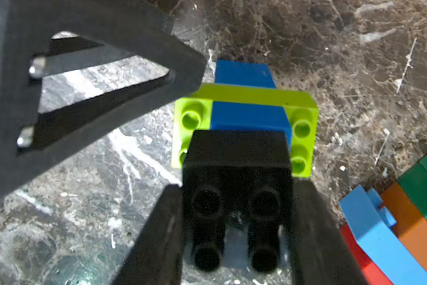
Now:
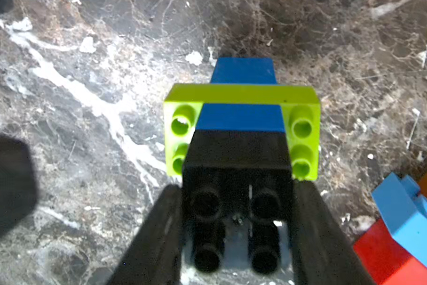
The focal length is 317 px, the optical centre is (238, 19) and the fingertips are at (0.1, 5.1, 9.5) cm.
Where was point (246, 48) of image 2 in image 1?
[244, 55]
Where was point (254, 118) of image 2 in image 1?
[260, 117]
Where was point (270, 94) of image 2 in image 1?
[274, 96]
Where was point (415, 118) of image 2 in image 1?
[385, 137]
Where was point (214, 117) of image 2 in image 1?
[223, 115]
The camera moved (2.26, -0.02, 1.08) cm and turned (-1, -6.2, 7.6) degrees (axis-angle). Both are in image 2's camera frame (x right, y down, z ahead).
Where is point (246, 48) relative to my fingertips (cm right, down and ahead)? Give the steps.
In image 1: (244, 55)
Lens distortion: small
With the camera's turn undone = (244, 55) rotated by (1, 6.2, -7.6) degrees = (283, 46)
Disparity in x = 283 - 246 = 37 px
Pixels from centre = 283 - 238 = 45 px
Depth = (focal length × move right - pixels from centre × move ahead) / disparity = (317 × 2.26 - 45 × 1.08) / 37 = (716.42 - 48.6) / 37 = 667.82 / 37 = 18.0 cm
Right of the camera ≈ 0.4 cm
Down from the camera ≈ 1.5 cm
Offset = (right, down, depth) - fingertips = (0.4, 1.5, 18.0) - (0.1, 5.1, 9.5) = (0.3, -3.6, 8.5) cm
If I closed now, would that point be between the fingertips? no
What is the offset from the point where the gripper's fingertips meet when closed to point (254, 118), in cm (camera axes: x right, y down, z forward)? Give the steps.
In image 1: (260, 117)
Lens distortion: small
With the camera's turn undone = (260, 117) rotated by (1, 6.2, -7.6) degrees = (307, 106)
Disparity in x = 307 - 254 = 53 px
Pixels from centre = 307 - 238 = 69 px
Depth = (focal length × move right - pixels from centre × move ahead) / disparity = (317 × 2.26 - 69 × 1.08) / 53 = (716.42 - 74.52) / 53 = 641.9 / 53 = 12.1 cm
Right of the camera ≈ 0.6 cm
Down from the camera ≈ 3.5 cm
Offset = (right, down, depth) - fingertips = (0.6, 3.5, 12.1) - (0.1, 5.1, 9.5) = (0.5, -1.6, 2.6) cm
If I closed now, would that point be between the fingertips? no
